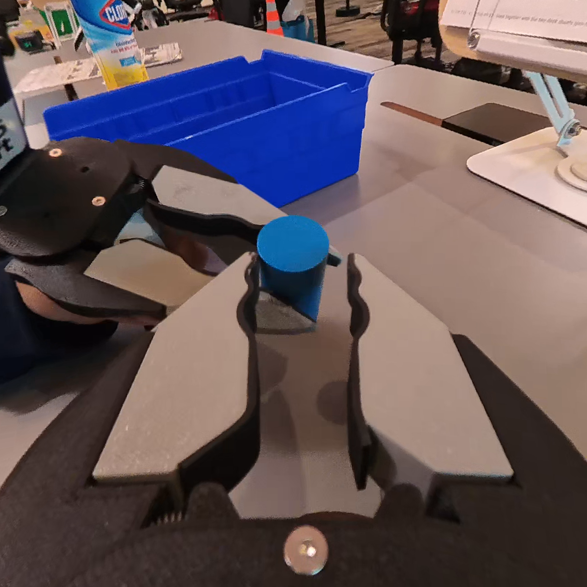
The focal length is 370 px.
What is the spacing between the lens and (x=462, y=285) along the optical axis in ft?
0.93

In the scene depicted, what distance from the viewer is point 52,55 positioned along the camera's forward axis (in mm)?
1311

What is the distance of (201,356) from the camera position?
0.285 feet

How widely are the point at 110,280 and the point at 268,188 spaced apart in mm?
247

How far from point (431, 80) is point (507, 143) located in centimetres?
28.5

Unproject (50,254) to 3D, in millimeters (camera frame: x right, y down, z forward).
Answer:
(-103, -17, 162)

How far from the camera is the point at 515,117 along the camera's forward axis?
492mm

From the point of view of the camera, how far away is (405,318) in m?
0.10

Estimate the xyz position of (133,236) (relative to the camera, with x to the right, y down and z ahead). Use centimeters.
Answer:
(-8.3, -3.0, 19.7)

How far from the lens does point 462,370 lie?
0.08 meters

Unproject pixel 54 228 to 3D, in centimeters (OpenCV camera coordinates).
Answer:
(-10.5, -2.9, 16.8)

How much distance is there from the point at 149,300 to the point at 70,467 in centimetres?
9.9

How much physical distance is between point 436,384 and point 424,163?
1.345 ft

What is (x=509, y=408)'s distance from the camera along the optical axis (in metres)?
0.07

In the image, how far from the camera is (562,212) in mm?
328

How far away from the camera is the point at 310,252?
137 millimetres
